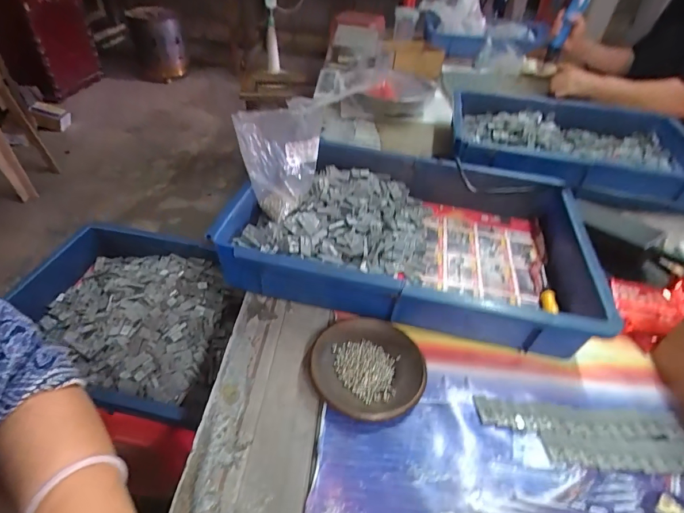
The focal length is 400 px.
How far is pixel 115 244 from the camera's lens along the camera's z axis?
72.4cm

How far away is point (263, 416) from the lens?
36.8cm

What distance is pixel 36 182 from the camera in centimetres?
187.4

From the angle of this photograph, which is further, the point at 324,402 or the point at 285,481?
the point at 324,402

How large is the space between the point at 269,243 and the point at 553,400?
341mm

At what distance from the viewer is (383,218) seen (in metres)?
0.572

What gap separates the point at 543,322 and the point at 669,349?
0.528 feet

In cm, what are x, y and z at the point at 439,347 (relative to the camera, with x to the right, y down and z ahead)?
(10.8, 10.0, 44.1)

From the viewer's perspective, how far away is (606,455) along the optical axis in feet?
1.191

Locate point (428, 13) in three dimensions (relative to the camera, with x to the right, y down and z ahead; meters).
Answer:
(0.280, -0.782, 1.289)

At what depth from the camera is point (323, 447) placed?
13.68 inches

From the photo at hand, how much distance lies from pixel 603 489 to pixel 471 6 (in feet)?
4.223

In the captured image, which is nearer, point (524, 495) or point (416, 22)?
point (524, 495)

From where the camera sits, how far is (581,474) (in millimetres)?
350

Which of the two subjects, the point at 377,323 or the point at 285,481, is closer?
the point at 285,481

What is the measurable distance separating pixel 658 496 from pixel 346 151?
1.731ft

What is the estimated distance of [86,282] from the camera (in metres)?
0.686

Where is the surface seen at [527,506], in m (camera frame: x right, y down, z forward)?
(0.152, 0.206, 0.328)

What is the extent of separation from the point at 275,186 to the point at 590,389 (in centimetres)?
43.2

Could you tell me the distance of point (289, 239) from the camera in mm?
464

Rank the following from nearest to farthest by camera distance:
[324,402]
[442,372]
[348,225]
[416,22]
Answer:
1. [324,402]
2. [442,372]
3. [348,225]
4. [416,22]

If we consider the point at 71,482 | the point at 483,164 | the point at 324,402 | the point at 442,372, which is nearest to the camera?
the point at 71,482

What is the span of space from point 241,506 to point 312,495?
0.056 meters
